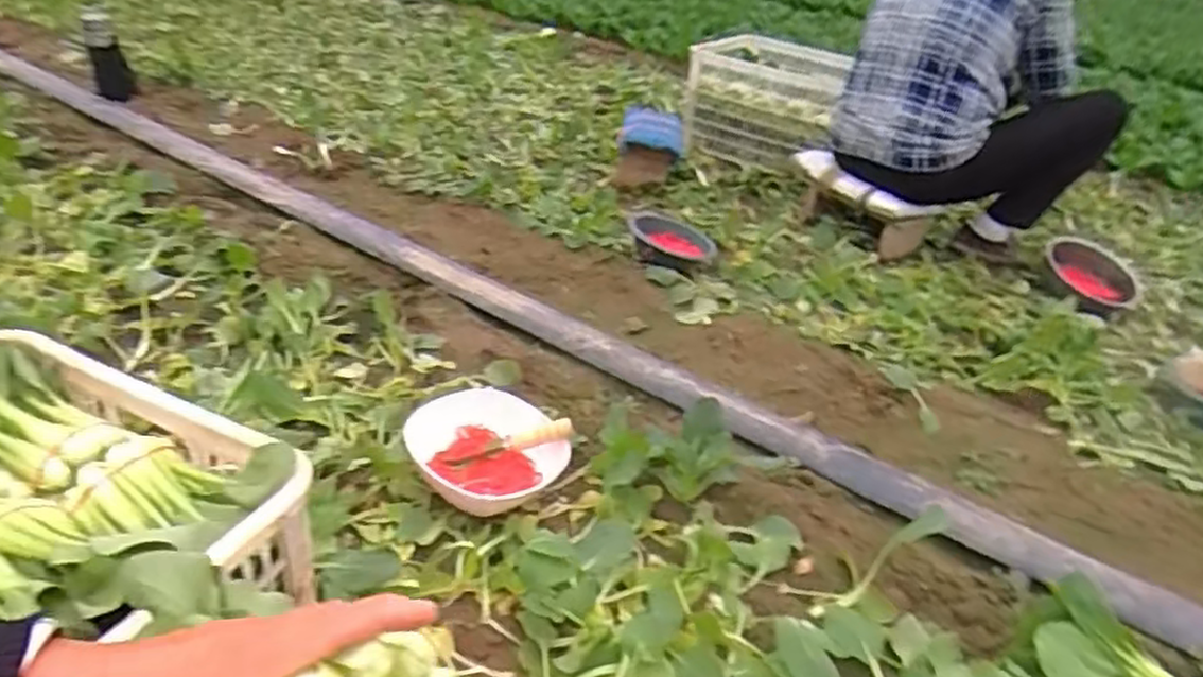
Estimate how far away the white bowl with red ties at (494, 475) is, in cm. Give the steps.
Edges: (403, 443), (571, 443)
True size ≈ 23.1 cm
Size in the image = 571 - 403 = 168 px
Focal length ≈ 800 px
Depth = focal length · true size / size in the image = 800 · 23.1 / 168 = 110.0 cm
